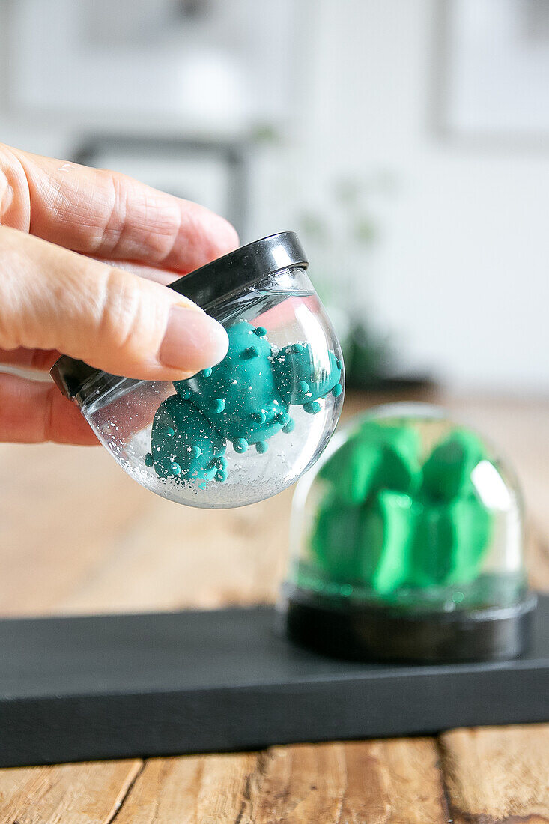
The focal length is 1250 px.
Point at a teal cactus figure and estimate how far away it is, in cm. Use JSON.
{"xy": [237, 404], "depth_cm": 26.1}
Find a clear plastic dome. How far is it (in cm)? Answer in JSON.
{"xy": [232, 402], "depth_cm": 26.1}
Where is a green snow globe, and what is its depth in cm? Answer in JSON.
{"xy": [407, 544], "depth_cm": 33.2}
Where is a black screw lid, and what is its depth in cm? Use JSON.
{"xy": [200, 294], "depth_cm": 25.5}
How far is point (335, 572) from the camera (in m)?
0.338
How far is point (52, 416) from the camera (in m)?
0.326
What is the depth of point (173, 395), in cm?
26.5
